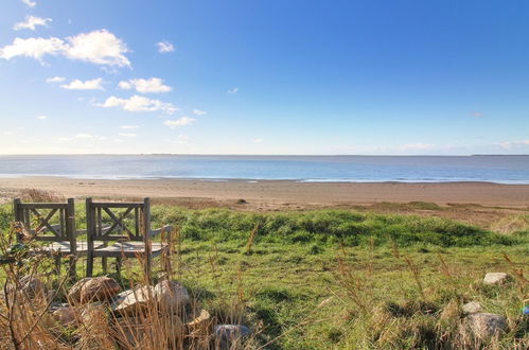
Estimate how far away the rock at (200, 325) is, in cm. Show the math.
Edge pixels: (188, 336), (211, 315)
Real size ≈ 30.7 cm
Size in pixels = √((211 − 188)² + (336 − 315)²) = 31 px
Focal length ≈ 330 px
Depth = focal length × real size / size in pixels = 330 × 30.7 / 31 = 326.8 cm
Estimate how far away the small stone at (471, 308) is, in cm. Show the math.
Edge pixels: (462, 310), (481, 305)
Real size ≈ 22.0 cm
Size in pixels = √((481 − 462)² + (310 − 305)²) = 20 px
Depth = focal length × real size / size in pixels = 330 × 22.0 / 20 = 363.0 cm
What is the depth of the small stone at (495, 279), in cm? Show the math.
Edge pixels: (483, 278), (507, 278)
Real size ≈ 33.4 cm
Size in pixels = 507 − 483 = 24 px
Depth = focal length × real size / size in pixels = 330 × 33.4 / 24 = 459.2 cm
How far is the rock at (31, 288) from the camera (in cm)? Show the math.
Edge pixels: (18, 287), (46, 287)
Real size ≈ 32.7 cm
Size in pixels = 46 − 18 = 28 px
Depth = focal length × real size / size in pixels = 330 × 32.7 / 28 = 385.4 cm
